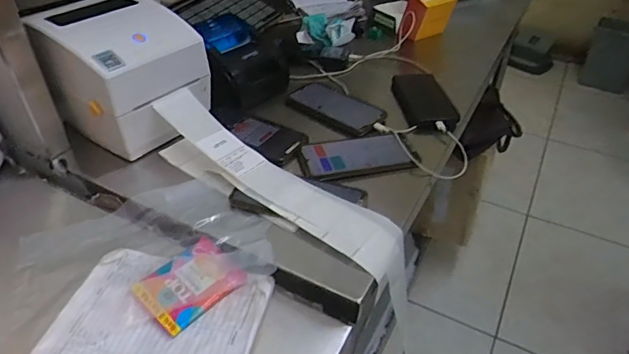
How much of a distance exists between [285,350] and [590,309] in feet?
3.487

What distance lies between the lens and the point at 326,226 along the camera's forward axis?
55.8 centimetres

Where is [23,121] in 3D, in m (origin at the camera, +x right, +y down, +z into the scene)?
(-0.407, -0.077, 0.642)

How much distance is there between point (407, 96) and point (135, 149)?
457mm

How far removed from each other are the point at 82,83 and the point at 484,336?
1.201 metres

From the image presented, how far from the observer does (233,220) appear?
0.591m

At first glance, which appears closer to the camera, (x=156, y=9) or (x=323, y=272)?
(x=323, y=272)

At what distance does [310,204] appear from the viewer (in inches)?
22.85

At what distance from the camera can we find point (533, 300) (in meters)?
1.323

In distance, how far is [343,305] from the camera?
0.507 meters

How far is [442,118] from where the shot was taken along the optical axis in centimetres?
73.5

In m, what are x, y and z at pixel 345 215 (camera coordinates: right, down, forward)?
(0.039, 0.048, 0.571)

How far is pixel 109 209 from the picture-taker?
625 millimetres

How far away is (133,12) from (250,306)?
463mm

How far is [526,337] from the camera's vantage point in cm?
129.4

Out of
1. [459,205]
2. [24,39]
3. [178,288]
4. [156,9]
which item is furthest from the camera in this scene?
[459,205]

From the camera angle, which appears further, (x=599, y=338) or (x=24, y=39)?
(x=599, y=338)

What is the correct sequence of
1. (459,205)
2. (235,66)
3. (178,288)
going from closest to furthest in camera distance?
(178,288)
(235,66)
(459,205)

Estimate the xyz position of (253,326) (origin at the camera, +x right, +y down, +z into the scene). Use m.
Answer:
(-0.063, 0.155, 0.478)

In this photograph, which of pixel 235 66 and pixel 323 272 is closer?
pixel 323 272

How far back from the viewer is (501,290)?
142.7 cm

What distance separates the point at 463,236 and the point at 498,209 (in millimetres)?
347

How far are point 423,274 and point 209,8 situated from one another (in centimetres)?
95.1
